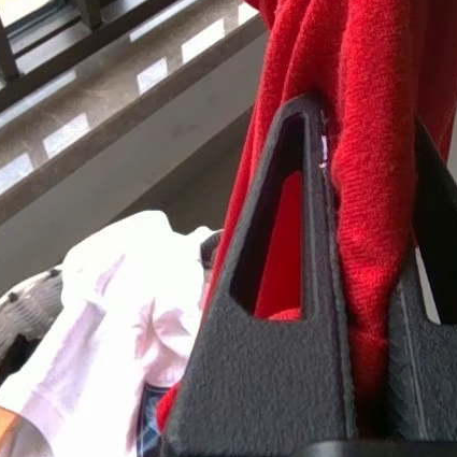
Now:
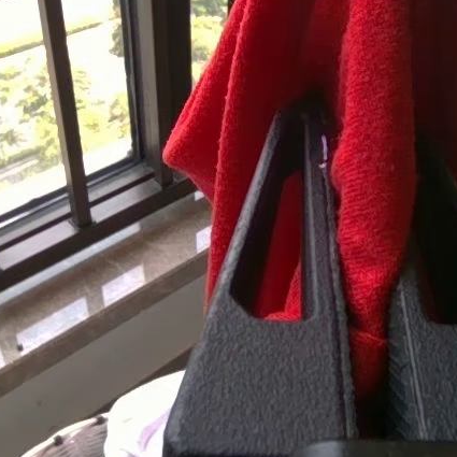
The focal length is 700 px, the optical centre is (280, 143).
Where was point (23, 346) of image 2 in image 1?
out of view
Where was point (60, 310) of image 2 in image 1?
[0, 168]
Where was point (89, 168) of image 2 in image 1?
[8, 18]
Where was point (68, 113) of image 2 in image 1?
out of view
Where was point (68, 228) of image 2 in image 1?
out of view
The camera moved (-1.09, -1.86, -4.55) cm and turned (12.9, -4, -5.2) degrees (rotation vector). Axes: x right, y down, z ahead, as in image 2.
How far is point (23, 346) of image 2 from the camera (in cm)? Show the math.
Match in image 1: out of view, so can't triangulate
Depth ≈ 81.0 cm
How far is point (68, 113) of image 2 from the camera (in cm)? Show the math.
Match in image 1: out of view, so can't triangulate
Depth ≈ 79.5 cm
